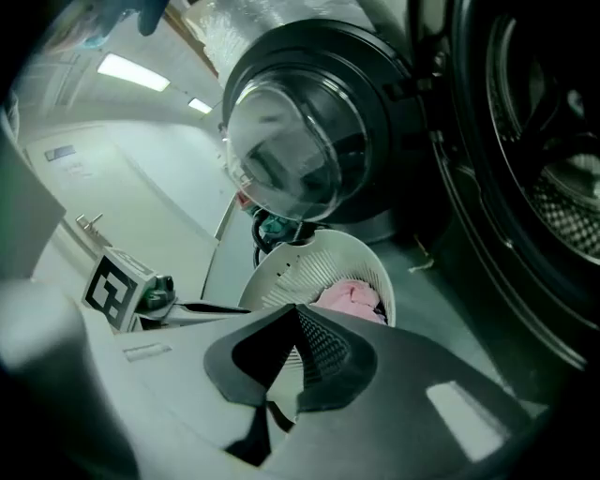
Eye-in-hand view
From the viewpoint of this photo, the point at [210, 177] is 217cm away.
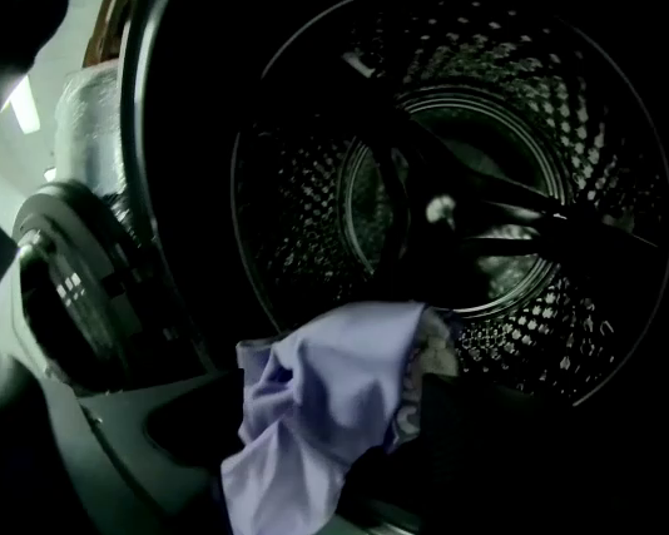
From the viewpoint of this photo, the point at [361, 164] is 46cm away.
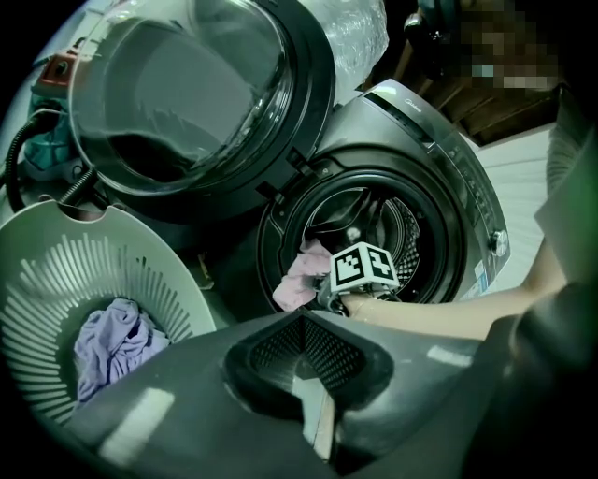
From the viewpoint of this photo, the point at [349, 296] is 20cm away.
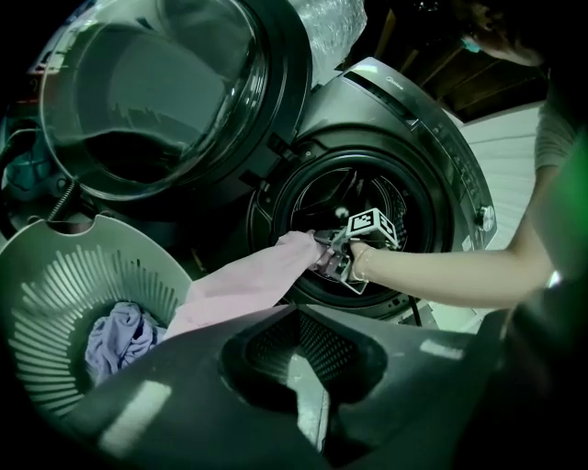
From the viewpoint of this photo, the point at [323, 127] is 23cm away.
